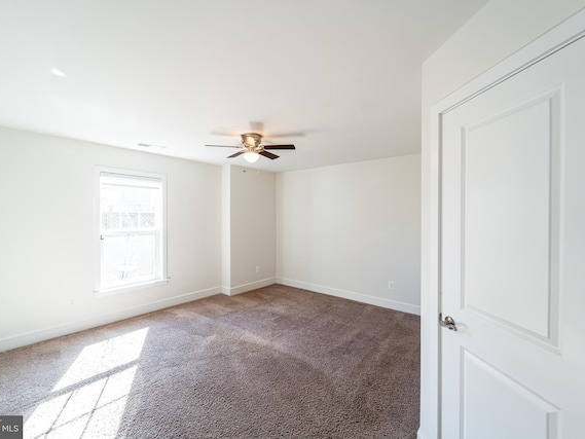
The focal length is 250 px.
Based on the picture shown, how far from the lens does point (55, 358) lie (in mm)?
2607

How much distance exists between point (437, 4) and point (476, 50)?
307 mm

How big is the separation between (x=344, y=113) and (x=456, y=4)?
1268 mm

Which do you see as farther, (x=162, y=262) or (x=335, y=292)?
(x=335, y=292)

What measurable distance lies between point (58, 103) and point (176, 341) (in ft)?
9.05

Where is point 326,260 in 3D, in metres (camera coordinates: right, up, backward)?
(0.66, -0.83, -5.15)

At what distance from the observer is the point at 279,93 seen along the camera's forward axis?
205cm

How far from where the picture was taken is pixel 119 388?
2.20 metres

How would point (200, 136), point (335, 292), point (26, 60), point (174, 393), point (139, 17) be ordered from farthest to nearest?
point (335, 292) > point (200, 136) > point (174, 393) > point (26, 60) > point (139, 17)

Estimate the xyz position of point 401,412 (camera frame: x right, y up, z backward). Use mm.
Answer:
(842, -1507, -2028)

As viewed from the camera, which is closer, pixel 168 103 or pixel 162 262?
pixel 168 103

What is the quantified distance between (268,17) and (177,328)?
11.8ft

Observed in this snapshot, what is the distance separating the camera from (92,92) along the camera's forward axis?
6.42 feet

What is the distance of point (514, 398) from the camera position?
1.12 metres

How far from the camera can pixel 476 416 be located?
131 centimetres

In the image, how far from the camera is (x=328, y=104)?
2.28 meters

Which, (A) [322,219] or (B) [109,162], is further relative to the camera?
(A) [322,219]

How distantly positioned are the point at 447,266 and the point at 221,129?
2.51 metres

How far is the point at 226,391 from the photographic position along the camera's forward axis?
2199mm

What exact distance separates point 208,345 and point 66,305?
77.2 inches

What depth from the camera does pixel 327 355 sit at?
2.84 meters

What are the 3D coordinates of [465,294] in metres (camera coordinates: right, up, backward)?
(0.90, -0.40, -1.39)

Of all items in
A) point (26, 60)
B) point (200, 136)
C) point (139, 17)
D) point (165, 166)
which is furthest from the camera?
point (165, 166)
